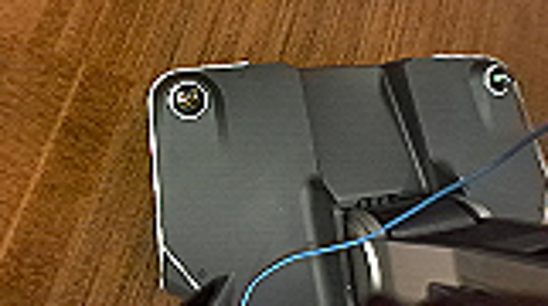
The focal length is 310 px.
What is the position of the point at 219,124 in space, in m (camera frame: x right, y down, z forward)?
(-0.078, -0.041, 0.443)

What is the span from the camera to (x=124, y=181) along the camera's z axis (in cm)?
66.8

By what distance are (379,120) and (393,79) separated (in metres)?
0.09

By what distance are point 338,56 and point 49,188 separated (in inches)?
28.93

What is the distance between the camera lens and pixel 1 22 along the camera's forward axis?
2.192 feet

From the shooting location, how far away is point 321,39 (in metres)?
0.81

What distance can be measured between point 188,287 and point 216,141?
0.640 feet

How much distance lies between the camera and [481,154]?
516 mm

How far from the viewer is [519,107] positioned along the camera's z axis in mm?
553

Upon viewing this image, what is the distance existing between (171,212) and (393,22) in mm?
788

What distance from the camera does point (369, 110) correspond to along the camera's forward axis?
526mm

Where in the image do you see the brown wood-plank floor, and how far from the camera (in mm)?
[66,168], 651 mm

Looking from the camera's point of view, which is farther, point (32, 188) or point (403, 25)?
point (403, 25)

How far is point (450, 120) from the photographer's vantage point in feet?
1.71

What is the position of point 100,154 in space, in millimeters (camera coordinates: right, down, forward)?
(-373, 4, 665)

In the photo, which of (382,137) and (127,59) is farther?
(127,59)

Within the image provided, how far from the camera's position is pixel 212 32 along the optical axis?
2.464ft

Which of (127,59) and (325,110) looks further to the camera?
(127,59)
